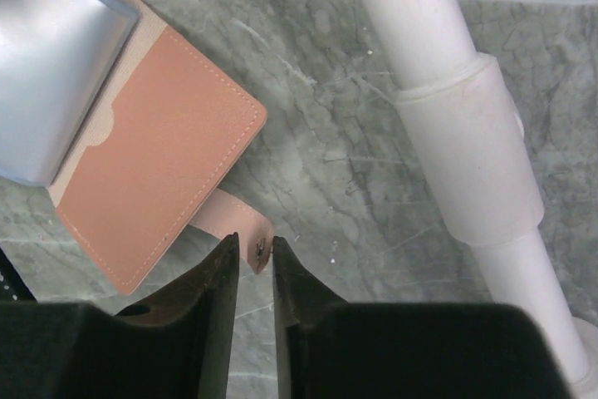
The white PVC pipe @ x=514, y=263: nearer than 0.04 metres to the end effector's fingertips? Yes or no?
No
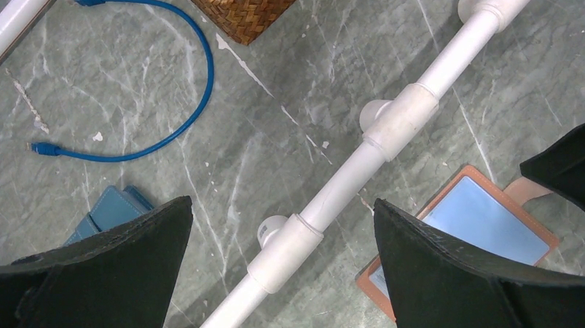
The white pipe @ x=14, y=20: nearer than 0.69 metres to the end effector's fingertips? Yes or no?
Yes
